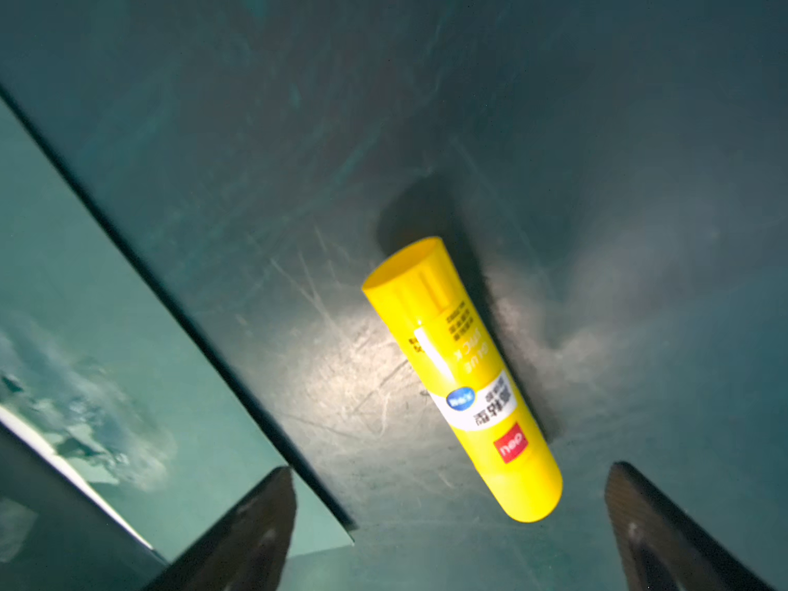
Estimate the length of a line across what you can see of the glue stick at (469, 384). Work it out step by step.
Actual size ~ 2.4 cm
Edge pixels: (434, 403), (505, 366)
Size in pixels = sqrt((505 - 434)**2 + (403 - 366)**2) = 80 px
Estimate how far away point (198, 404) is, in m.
0.148
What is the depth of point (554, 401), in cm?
14.0
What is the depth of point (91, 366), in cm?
14.3
